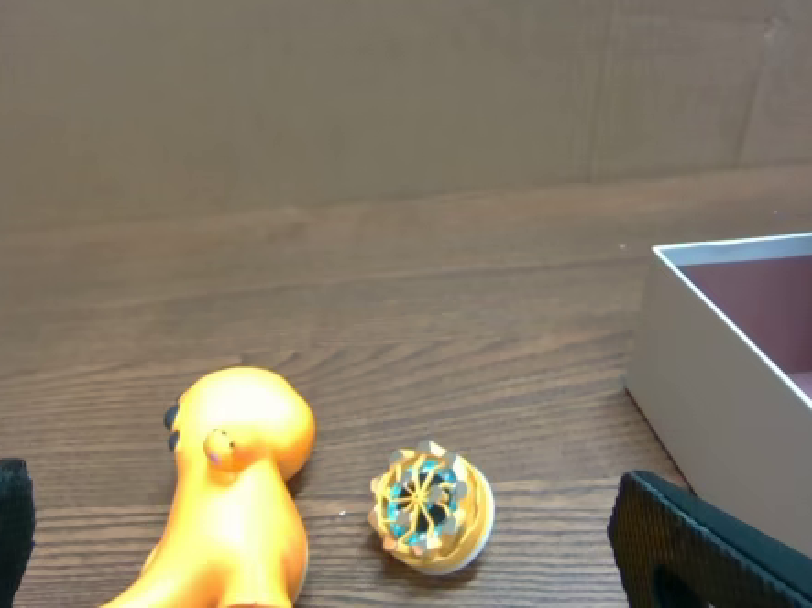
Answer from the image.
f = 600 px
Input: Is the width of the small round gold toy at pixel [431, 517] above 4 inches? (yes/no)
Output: no
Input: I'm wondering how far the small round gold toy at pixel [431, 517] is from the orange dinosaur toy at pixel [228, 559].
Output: 3.5 inches
